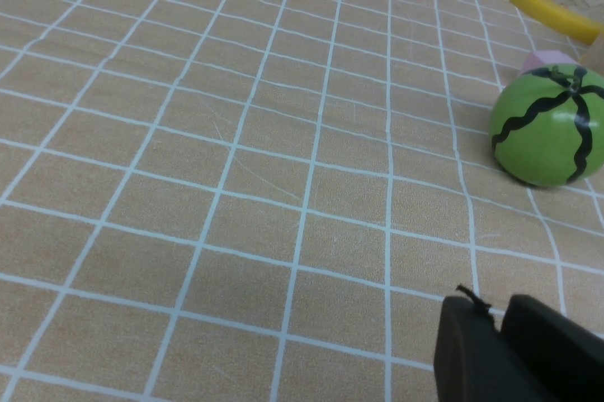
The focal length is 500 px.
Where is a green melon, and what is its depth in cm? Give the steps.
Position in the image: (557, 126)
Edges: (513, 81), (598, 169)
Size in pixels = sqrt((598 - 513)^2 + (169 - 81)^2) = 122 px
Physical size: about 7.3 cm
Distance from the camera = focal length * physical size / size in pixels = 500 * 7.3 / 122 = 29.9 cm
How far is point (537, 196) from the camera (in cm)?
33.0
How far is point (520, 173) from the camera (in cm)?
32.2
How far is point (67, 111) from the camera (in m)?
0.29
